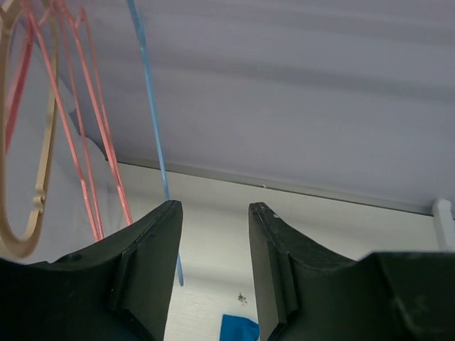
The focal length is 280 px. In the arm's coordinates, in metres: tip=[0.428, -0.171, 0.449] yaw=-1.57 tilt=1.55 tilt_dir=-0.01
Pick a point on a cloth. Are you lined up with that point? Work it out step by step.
Cloth: at (237, 328)
Spot straight below the gripper: (197, 335)
Gap right in the image ~ 0.069 m
Gap up in the image ~ 0.009 m
Image right, in the arm's axes = (cos(yaw), sin(yaw)) = (cos(-1.57), sin(-1.57)) = (0.001, -1.000)
Image up, in the arm's axes = (-sin(yaw), cos(yaw)) = (1.000, 0.001)
Move = gap right * image right + gap up * image up = 0.069 * (0.001, -1.000) + 0.009 * (1.000, 0.001) = (0.009, -0.069) m
Goal = tip + move = (0.428, -0.171) + (0.009, -0.069) = (0.437, -0.240) m
Length of the move = sqrt(0.009**2 + (-0.069)**2) = 0.070 m
Lined up (within 0.02 m)? 0.070 >= 0.02, so no
